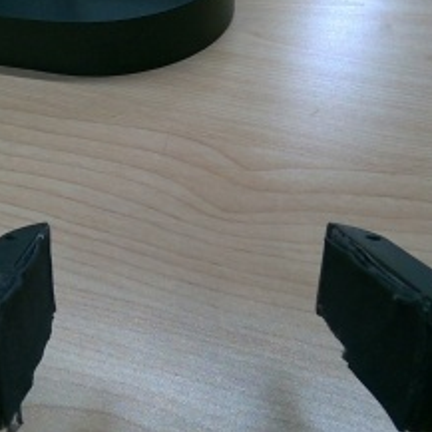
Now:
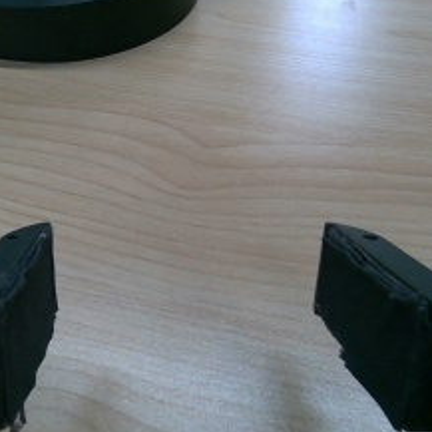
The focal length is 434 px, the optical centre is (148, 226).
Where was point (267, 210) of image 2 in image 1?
[310, 236]
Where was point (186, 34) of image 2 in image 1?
[222, 52]
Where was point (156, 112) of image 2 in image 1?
[195, 131]
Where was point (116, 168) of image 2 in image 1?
[156, 187]
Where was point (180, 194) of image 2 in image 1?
[221, 216]
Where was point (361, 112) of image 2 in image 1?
[402, 139]
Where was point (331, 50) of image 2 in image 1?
[370, 75]
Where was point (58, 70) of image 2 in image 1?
[95, 84]
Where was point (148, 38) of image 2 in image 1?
[185, 56]
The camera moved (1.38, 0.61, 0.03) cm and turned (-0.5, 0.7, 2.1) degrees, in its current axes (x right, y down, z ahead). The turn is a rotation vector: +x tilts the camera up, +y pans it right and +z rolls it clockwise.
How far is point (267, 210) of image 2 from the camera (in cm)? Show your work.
Same point in image 1: (310, 236)
Lens distortion: small
With the camera's turn undone = (310, 236) rotated by (0.5, -0.7, -2.1) degrees = (304, 226)
Disparity in x = 304 - 267 = 37 px
Pixels from centre = 304 - 148 = 156 px
Depth = (focal length * move right - pixels from centre * move ahead) / disparity = (434 * 1.38 - 156 * 0.03) / 37 = (598.92 - 4.68) / 37 = 594.24 / 37 = 16.1 cm
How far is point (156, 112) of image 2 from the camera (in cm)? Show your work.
Same point in image 1: (195, 131)
Lens distortion: small
With the camera's turn undone = (195, 131) rotated by (0.5, -0.7, -2.1) degrees = (186, 126)
Disparity in x = 186 - 156 = 30 px
Pixels from centre = 186 - 148 = 38 px
Depth = (focal length * move right - pixels from centre * move ahead) / disparity = (434 * 1.38 - 38 * 0.03) / 30 = (598.92 - 1.14) / 30 = 597.78 / 30 = 19.9 cm
